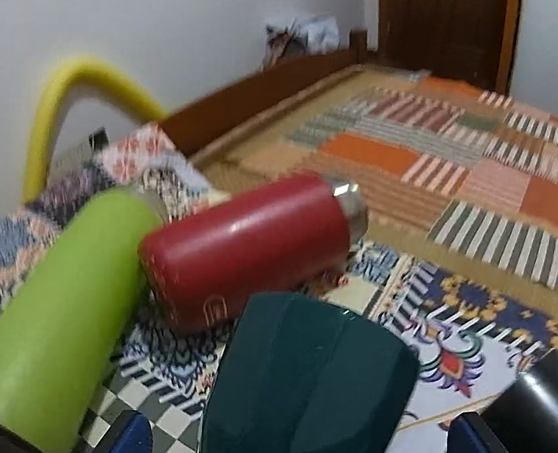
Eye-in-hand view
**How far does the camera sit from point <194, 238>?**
I'd say 199 mm.

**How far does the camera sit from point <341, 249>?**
I'd say 225 mm.

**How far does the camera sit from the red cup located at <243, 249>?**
I'd say 202 mm.

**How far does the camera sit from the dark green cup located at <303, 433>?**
I'd say 103 mm.

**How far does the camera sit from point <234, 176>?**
I'd say 727 mm.

